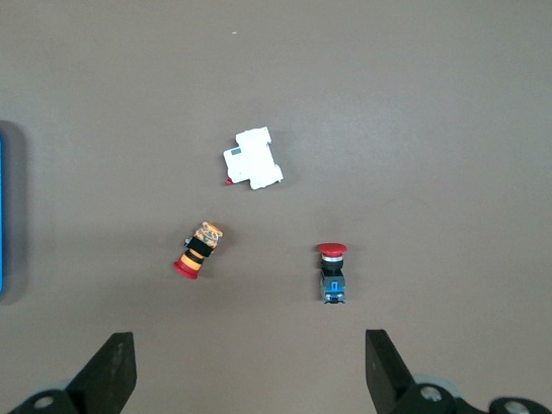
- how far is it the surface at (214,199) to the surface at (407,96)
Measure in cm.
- 31.0 centimeters.
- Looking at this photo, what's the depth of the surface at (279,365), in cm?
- 57.8 centimeters.
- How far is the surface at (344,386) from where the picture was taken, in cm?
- 58.1 centimeters.
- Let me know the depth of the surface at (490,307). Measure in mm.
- 572 millimeters.
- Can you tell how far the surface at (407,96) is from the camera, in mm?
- 547 millimeters.
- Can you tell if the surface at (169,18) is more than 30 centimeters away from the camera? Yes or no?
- Yes.
